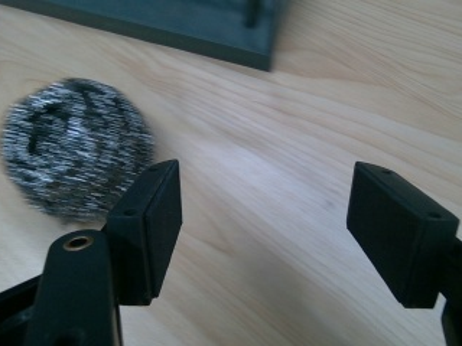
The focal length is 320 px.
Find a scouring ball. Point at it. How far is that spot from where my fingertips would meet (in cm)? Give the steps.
Where the fingertips would meet: pixel (263, 191), depth ≈ 11.2 cm
Scouring ball: pixel (77, 143), depth ≈ 13.7 cm
Forward = object depth - fingertip depth = 13.7 - 11.2 = 2.5 cm
Right of the fingertips ≈ -8.0 cm
Down from the fingertips ≈ -1.9 cm
Total distance = √(forward² + right² + down²) = √(2.5² + (-8.0)² + (-1.9)²) = 8.6 cm
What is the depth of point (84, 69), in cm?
20.4
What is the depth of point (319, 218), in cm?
15.4
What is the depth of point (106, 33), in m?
0.22
